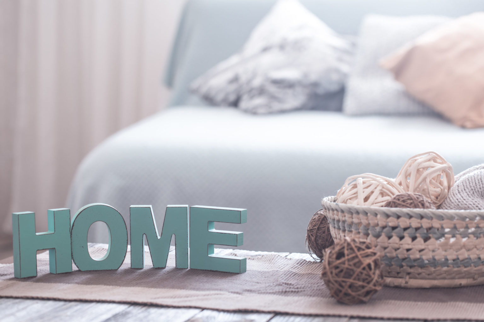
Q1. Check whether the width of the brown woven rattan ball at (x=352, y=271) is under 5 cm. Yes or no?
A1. No.

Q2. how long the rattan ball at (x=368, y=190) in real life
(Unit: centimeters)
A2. 8.9 cm.

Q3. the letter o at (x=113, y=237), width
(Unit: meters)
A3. 0.084 m.

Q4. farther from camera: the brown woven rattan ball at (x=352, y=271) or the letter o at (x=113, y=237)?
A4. The letter o.

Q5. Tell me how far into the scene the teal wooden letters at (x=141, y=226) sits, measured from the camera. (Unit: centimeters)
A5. 106.0 cm.

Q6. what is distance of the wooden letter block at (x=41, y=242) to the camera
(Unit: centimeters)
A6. 101.8 cm.

